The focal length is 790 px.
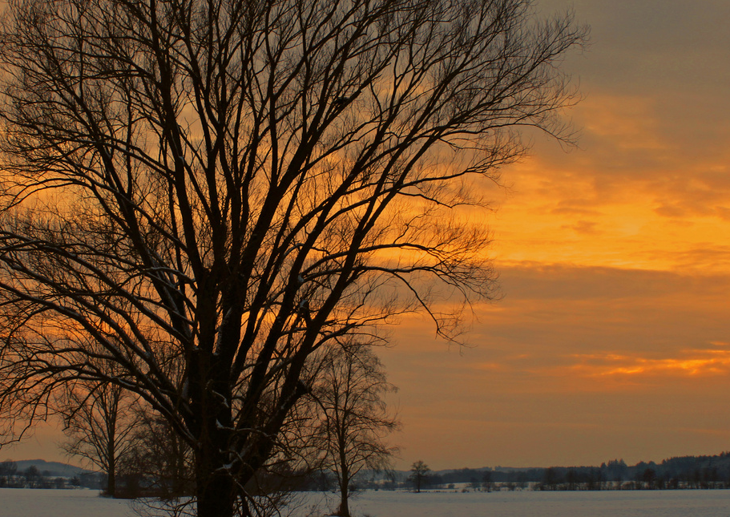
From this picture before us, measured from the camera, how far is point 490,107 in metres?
18.3

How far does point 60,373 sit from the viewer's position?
16094 millimetres

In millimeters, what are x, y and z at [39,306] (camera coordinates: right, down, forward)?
(-6295, 902, 15739)

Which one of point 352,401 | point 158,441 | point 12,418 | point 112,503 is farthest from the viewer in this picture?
point 112,503

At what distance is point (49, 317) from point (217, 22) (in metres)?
7.18

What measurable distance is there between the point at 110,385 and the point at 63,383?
2084 mm

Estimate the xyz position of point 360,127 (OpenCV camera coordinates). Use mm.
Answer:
(-95, -3158, 18922)

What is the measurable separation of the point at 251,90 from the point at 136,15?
292 centimetres

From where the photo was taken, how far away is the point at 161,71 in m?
16.8

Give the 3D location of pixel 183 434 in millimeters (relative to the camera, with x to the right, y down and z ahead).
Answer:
(-3743, 3622, 16911)

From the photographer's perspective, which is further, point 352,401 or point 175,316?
point 352,401

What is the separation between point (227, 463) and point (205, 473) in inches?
22.5

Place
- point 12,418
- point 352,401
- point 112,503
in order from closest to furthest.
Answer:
point 12,418
point 352,401
point 112,503

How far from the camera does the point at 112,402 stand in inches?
1917

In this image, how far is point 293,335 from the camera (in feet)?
62.2

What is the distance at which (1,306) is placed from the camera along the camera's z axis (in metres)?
15.4

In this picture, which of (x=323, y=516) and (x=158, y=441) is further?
(x=323, y=516)

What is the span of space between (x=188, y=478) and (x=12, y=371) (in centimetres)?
494

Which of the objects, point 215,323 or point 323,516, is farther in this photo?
point 323,516

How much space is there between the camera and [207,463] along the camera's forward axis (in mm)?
17127

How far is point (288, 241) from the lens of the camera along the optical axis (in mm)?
18319

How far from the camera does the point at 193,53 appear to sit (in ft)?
56.0

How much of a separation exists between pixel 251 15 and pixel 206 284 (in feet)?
19.4
